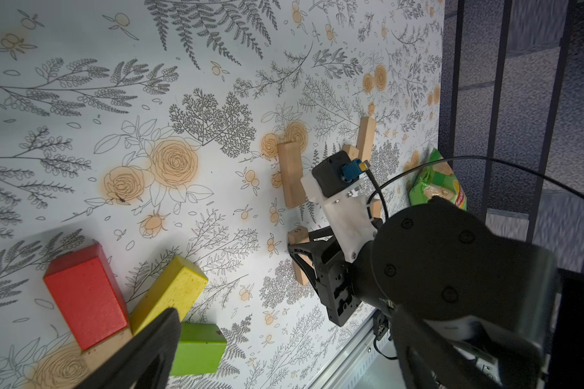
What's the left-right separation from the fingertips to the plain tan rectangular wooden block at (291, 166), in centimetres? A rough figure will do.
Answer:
right: 1 centimetre
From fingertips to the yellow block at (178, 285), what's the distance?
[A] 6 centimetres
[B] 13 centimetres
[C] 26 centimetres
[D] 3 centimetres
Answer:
B
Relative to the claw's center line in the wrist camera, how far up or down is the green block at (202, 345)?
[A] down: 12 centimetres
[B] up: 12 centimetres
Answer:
A
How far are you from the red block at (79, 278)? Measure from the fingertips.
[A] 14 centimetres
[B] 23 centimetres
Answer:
A
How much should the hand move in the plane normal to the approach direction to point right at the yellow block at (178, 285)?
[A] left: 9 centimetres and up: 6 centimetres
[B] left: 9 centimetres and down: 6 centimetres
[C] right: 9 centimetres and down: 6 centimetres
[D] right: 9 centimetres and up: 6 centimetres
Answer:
B
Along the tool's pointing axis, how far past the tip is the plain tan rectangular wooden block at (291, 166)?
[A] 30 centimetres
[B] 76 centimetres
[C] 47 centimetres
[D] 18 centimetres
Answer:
D
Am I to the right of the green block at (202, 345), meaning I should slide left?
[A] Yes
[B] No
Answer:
A
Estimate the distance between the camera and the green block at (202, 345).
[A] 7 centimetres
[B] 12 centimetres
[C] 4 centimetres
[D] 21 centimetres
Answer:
D
